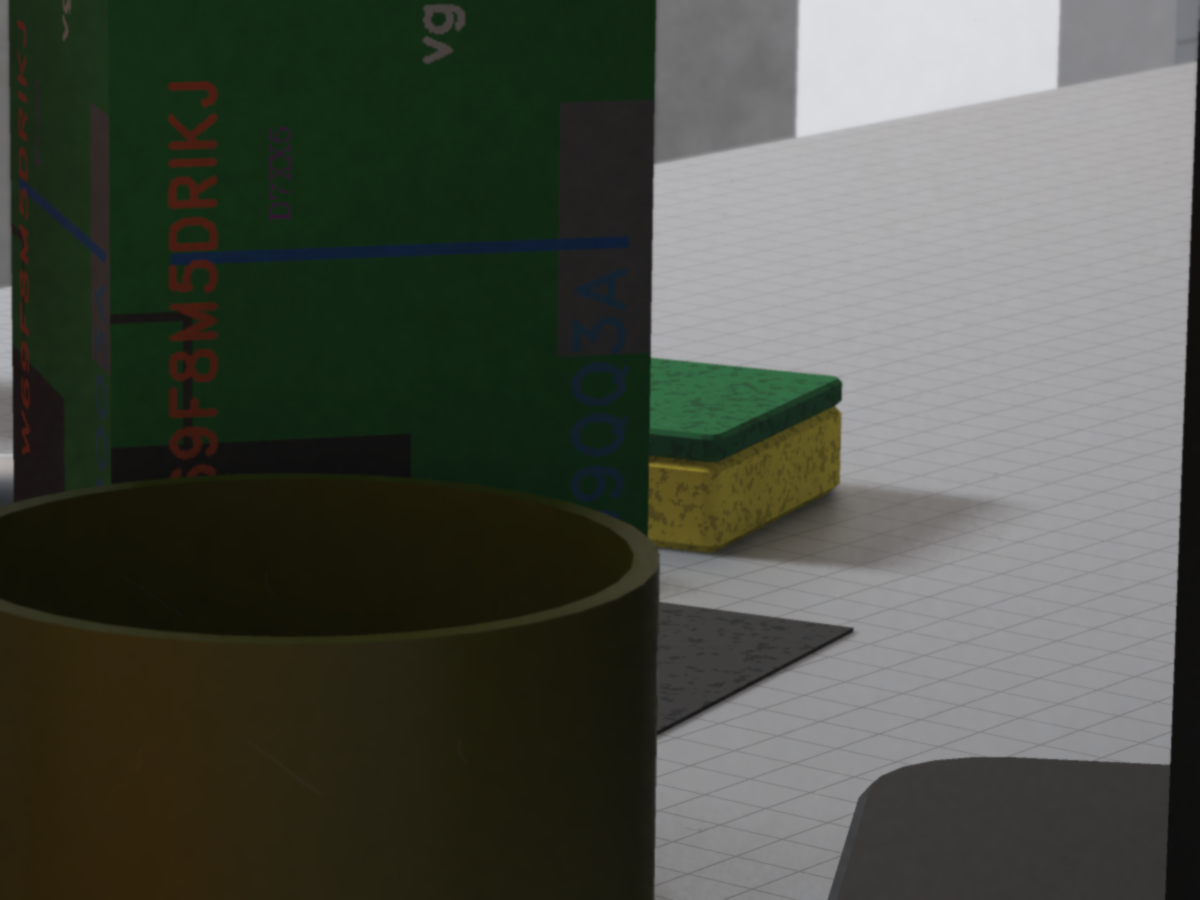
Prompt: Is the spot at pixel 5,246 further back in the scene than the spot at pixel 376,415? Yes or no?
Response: yes

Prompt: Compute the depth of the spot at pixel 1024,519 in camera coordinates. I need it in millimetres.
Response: 1131

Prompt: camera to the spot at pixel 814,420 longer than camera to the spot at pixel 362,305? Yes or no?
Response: yes

